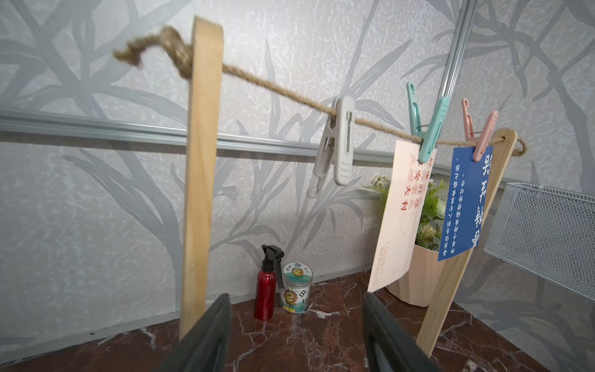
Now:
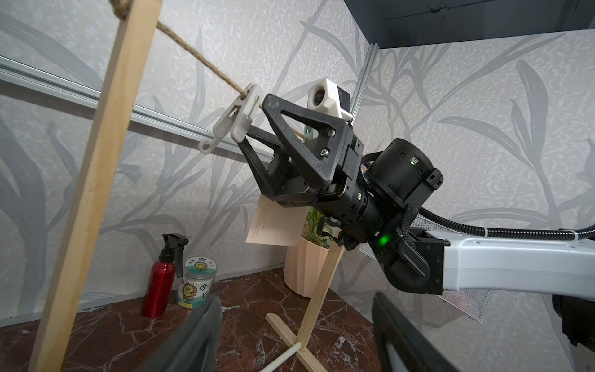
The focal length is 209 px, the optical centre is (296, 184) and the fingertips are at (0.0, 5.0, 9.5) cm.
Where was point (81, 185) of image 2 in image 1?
[183, 267]
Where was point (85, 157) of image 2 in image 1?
[183, 237]
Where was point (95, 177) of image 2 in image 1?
[192, 257]
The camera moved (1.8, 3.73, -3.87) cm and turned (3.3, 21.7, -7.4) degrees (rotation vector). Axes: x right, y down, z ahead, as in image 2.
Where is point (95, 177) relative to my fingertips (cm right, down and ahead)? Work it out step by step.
Match in image 1: (192, 257)
Lens distortion: small
Corrected for the turn = (192, 257) rotated by (-3.3, -21.7, 7.4) degrees = (43, 274)
Shift in y = 274 - 177 = 97 px
Pixels from centre = 274 - 184 = 90 px
Depth = (focal length * move down - pixels from centre * move ahead) / shift = (209 * 3.73 - 90 * (-3.87)) / 97 = (779.57 - (-348.3)) / 97 = 1127.87 / 97 = 11.6 cm
Right of the camera = (x - centre x) * depth / focal length = (95 - 296) * 11.6 / 209 = -11.2 cm
Down from the camera = (y - centre y) * depth / focal length = (177 - 184) * 11.6 / 209 = -0.4 cm
Offset = (right, down, depth) - fingertips = (-11.2, -0.4, 11.6) - (0.0, 5.0, 9.5) = (-11.2, -5.4, 2.1) cm
Would closing now pinch that exact spot? no
